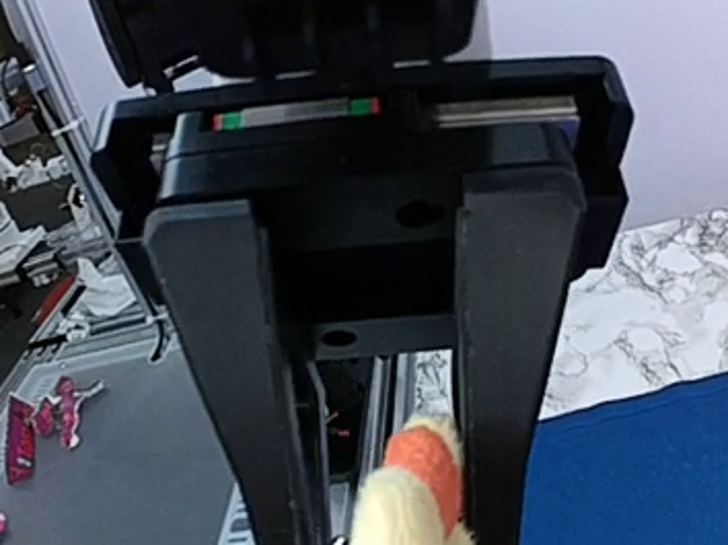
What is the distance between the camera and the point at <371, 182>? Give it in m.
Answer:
0.111 m
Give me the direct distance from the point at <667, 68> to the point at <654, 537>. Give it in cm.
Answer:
48.2 cm
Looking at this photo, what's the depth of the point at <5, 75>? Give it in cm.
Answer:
89.1 cm
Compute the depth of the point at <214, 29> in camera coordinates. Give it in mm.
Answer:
77 mm
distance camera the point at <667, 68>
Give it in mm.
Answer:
663 mm
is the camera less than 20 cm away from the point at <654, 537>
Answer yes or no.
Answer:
No
